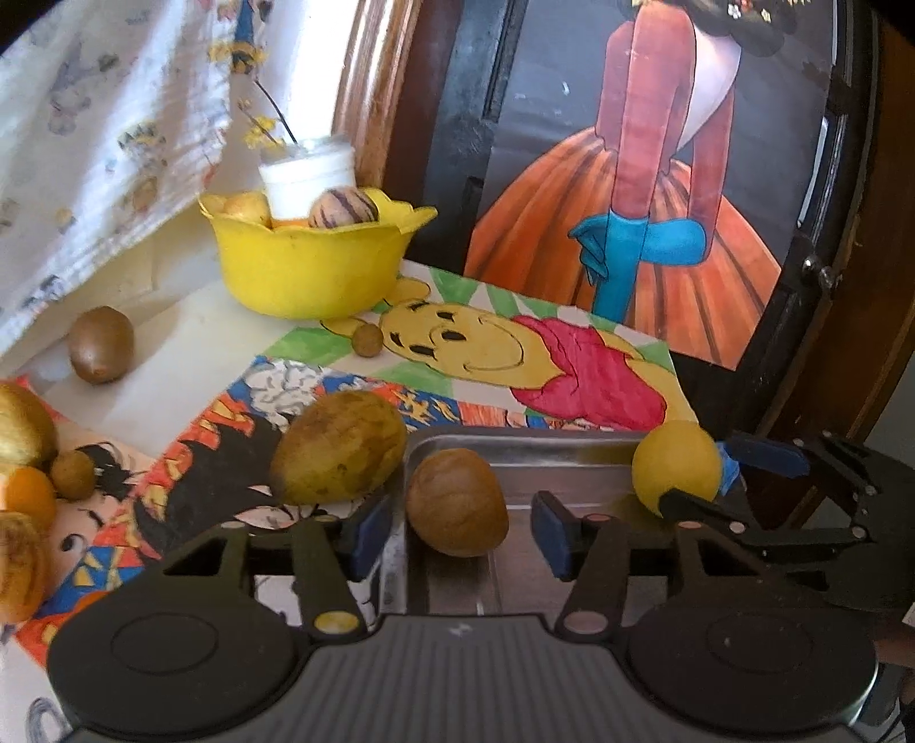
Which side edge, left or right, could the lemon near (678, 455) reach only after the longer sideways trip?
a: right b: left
b: left
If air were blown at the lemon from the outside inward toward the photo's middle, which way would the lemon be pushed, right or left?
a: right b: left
b: left
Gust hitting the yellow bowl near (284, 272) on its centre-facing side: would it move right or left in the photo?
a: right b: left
b: left
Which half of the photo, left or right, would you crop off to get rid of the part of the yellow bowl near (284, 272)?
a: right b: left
b: left
